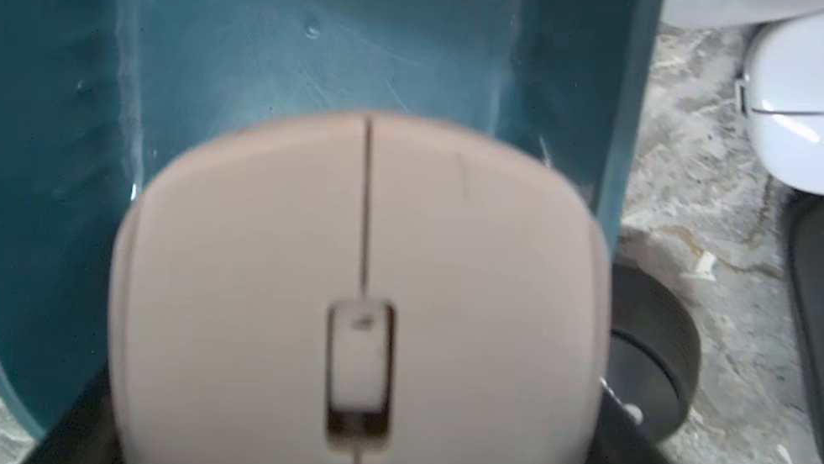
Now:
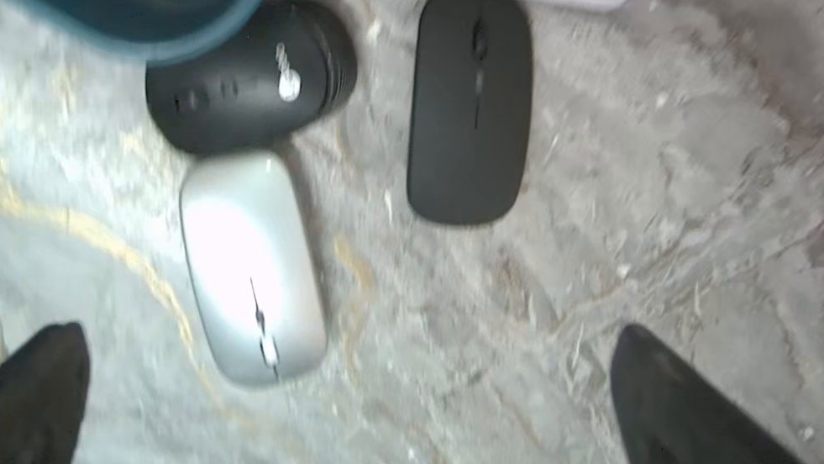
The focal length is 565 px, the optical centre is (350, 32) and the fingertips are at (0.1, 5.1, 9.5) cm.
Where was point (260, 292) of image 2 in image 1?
out of view
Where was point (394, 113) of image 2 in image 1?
[766, 354]
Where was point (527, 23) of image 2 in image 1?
out of view
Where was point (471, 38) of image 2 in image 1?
out of view
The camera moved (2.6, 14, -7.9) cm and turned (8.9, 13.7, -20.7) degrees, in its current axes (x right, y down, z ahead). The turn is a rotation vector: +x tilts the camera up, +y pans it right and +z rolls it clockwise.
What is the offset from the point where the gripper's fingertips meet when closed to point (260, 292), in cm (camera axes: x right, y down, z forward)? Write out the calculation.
In image 1: out of view, so can't triangulate
Depth by eye ≈ 27.0 cm
Right of the camera ≈ -4.3 cm
Down from the camera ≈ 11.6 cm
Offset = (right, down, depth) − fingertips = (-4.3, 11.6, 27.0) − (0.1, 5.1, 9.5) = (-4.4, 6.5, 17.5) cm
Between the fingers? no
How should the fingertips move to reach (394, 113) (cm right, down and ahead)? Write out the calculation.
In image 1: (766, 354)
Lens distortion: small
With the camera's turn undone = (766, 354) rotated by (-8.9, -13.7, 20.7) degrees = (475, 543)
Disparity in y = 543 − 113 = 430 px
Pixels from centre = 543 − 32 = 511 px
Depth = (focal length × move down − pixels from centre × move ahead) ÷ disparity = (565 × 14 − 511 × (-7.9)) ÷ 430 = (7910 − (-4036.9)) ÷ 430 = 11946.9 ÷ 430 = 27.8 cm
Right of the camera ≈ 2.2 cm
Down from the camera ≈ 3.7 cm
Offset = (right, down, depth) − fingertips = (2.2, 3.7, 27.8) − (0.1, 5.1, 9.5) = (2.1, -1.4, 18.3) cm
Between the fingers? no
